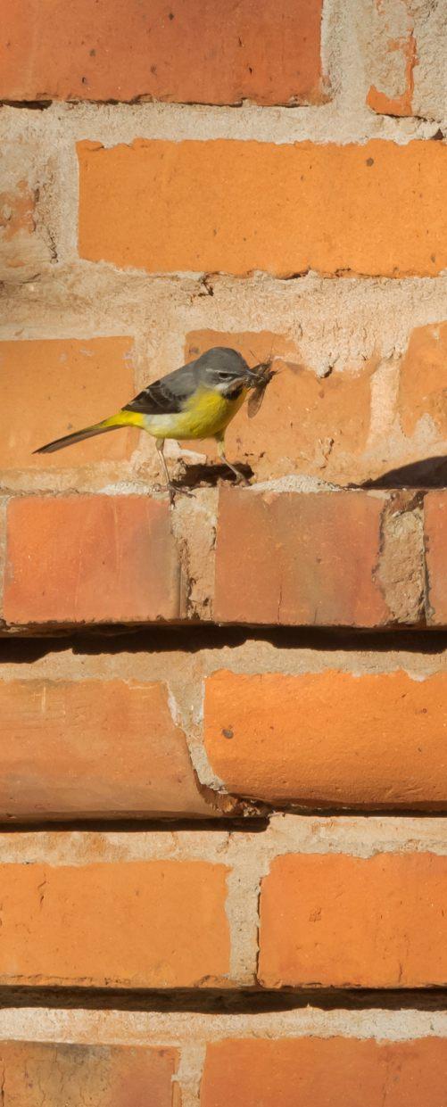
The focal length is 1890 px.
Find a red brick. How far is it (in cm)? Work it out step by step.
Location: (293, 412)
Endpoints: (187, 336), (358, 458)
Size in pixels = √((358 − 187)² + (458 − 336)²) = 210 px
Real size ≈ 14.7 cm
Depth = focal length × real size / size in pixels = 1890 × 14.7 / 210 = 132.3 cm
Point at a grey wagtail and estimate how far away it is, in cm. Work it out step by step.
Location: (187, 404)
Endpoints: (37, 453), (271, 371)
Size in pixels = √((271 − 37)² + (453 − 371)²) = 248 px
Real size ≈ 17.9 cm
Depth = focal length × real size / size in pixels = 1890 × 17.9 / 248 = 136.4 cm
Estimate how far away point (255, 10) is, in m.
1.292
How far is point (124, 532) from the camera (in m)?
1.170
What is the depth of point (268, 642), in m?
1.199
